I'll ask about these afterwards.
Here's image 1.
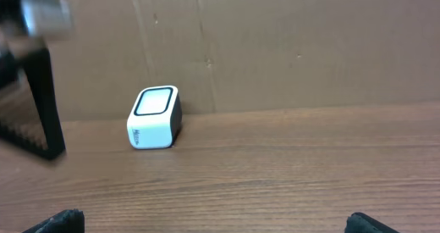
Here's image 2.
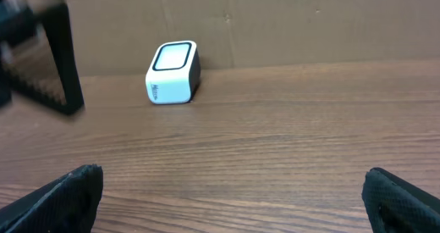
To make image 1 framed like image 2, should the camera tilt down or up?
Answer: down
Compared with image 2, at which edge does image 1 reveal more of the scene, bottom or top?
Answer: top
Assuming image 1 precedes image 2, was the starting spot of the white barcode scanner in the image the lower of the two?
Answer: yes
